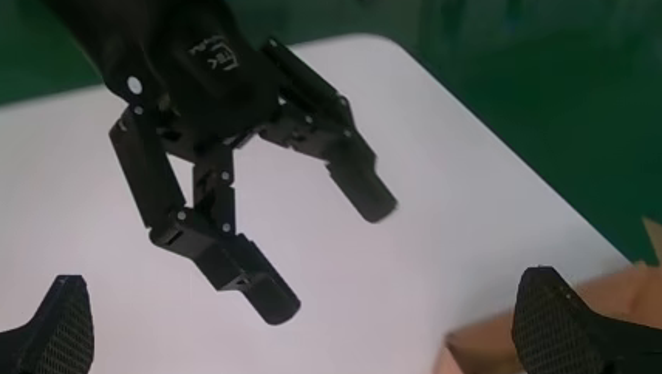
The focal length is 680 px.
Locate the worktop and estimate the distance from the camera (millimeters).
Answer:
[65,187], 609 millimeters

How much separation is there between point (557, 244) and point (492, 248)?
0.187 feet

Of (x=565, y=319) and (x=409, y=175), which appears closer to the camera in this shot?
(x=565, y=319)

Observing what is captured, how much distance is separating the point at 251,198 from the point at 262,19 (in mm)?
1851

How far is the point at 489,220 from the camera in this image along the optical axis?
0.621 meters

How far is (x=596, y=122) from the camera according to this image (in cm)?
206.0

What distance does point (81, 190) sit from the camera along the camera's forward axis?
1.996 feet

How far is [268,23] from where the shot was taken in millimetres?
2354

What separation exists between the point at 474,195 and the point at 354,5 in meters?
1.975

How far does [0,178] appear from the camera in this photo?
0.611 m

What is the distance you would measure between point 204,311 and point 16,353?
1.381ft

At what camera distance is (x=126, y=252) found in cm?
55.8

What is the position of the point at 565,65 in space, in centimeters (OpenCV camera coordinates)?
(74.1, -38.1, 229.8)

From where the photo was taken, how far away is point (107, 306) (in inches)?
20.26

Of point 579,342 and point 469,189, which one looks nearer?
point 579,342

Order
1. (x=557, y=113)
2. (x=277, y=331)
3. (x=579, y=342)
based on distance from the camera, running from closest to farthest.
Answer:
(x=579, y=342) → (x=277, y=331) → (x=557, y=113)

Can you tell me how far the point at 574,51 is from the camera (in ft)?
7.783

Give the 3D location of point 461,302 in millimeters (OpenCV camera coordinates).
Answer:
(103, 93, 549)
